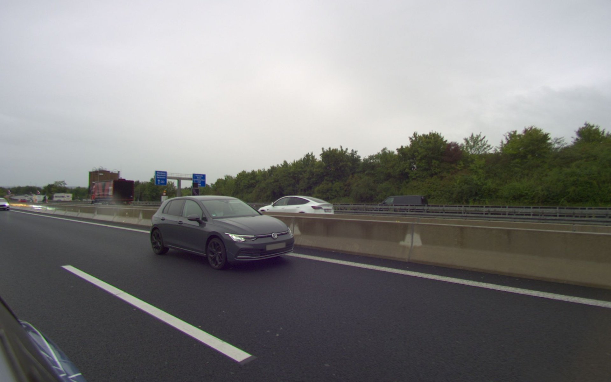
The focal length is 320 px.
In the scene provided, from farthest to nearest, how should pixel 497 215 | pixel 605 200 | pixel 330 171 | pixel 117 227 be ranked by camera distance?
pixel 330 171 → pixel 605 200 → pixel 497 215 → pixel 117 227

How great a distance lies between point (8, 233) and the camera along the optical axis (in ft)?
45.0

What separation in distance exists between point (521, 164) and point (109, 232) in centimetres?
4840

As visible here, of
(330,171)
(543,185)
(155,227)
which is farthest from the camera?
(330,171)

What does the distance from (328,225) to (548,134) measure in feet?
154

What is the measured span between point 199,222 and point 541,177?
44412mm

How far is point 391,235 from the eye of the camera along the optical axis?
23.6 ft

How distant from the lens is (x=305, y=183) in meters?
68.4

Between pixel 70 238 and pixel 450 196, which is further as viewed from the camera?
pixel 450 196

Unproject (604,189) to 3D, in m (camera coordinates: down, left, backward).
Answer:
(-0.01, -31.43, -32.80)

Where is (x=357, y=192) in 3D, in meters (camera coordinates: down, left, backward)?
(0.50, -10.02, -56.18)

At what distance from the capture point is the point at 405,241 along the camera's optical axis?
6970 mm

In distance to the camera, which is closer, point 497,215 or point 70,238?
point 70,238

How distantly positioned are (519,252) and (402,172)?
49312 millimetres

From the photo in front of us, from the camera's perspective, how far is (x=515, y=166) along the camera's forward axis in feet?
141

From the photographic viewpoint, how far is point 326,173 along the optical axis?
65.2m

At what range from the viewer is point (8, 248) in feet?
31.0

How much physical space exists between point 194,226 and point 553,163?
4639cm

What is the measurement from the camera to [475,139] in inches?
1867

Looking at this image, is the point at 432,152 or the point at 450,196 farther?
the point at 432,152

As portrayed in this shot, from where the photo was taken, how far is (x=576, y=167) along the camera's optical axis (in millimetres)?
35528

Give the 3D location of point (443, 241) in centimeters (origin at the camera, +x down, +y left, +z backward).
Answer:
(100, -289, -642)

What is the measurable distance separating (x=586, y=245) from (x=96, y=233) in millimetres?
15072
